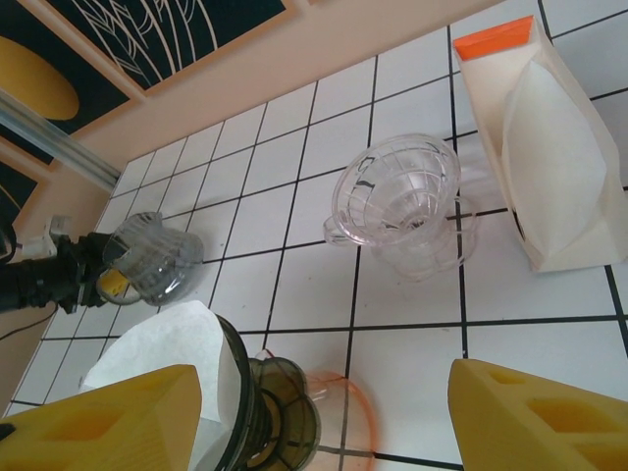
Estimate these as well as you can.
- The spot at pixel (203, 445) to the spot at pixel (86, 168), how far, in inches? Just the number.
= 33.8
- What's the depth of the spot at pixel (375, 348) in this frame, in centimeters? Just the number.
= 33.5
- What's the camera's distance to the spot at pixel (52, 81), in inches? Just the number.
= 27.1
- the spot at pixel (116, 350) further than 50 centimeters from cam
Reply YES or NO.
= NO
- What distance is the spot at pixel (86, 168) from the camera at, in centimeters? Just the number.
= 84.9
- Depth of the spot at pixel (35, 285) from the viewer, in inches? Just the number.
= 17.7
